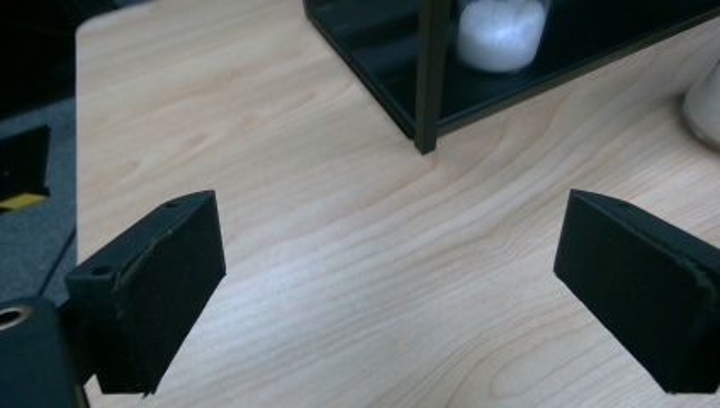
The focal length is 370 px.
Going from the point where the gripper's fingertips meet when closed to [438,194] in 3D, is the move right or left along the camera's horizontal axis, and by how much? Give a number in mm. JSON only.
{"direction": "right", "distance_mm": 31}

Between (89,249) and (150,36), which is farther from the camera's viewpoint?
(150,36)

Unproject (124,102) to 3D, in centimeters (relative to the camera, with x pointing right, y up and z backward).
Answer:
(-18.0, 7.8, -28.0)

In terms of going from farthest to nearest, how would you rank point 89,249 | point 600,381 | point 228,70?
point 228,70 > point 89,249 > point 600,381

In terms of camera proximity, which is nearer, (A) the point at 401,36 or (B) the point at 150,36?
(A) the point at 401,36

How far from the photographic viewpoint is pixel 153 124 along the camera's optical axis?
263mm

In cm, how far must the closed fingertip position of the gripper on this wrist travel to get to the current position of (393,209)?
7.5

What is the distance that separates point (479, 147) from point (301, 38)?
7.83 inches

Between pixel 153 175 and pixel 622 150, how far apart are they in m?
0.286

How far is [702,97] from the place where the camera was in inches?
8.10

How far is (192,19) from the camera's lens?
35.5 cm

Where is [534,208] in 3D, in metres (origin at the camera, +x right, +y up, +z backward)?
(0.086, -0.002, -0.182)

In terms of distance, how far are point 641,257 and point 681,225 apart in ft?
0.545

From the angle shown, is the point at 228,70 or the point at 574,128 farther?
the point at 228,70

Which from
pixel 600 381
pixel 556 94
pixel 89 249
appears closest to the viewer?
pixel 600 381

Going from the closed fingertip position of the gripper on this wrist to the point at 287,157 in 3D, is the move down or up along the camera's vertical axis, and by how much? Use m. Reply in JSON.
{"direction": "up", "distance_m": 0.032}

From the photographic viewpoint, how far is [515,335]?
0.147 meters

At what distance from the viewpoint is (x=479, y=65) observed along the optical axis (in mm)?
226

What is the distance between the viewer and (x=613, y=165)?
210mm

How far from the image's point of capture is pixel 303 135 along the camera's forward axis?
0.819 feet

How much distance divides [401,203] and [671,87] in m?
0.209

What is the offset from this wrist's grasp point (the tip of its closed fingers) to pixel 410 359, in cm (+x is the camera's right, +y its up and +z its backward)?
(1.0, -5.9, -3.3)

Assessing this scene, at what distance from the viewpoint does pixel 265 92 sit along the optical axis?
0.280 m

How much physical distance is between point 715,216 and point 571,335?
119 mm

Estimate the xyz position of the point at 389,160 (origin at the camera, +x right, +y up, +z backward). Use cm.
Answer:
(1.7, 2.5, -20.7)

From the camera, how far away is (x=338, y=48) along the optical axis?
287mm

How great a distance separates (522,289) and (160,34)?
0.368 metres
